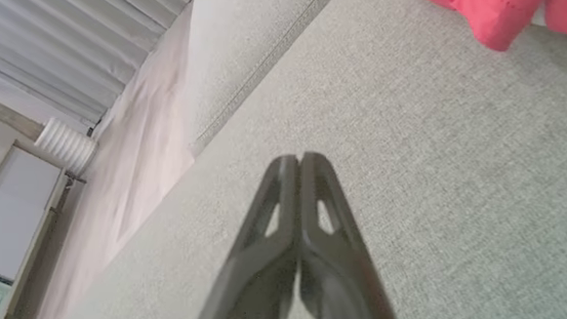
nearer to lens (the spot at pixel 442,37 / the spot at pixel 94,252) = spot at pixel 442,37
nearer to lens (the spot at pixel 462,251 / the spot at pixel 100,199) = spot at pixel 462,251
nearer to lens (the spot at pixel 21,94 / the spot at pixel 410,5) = spot at pixel 410,5
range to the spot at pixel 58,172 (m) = 3.11
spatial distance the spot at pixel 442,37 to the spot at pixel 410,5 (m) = 0.05
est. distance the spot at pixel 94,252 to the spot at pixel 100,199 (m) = 0.49
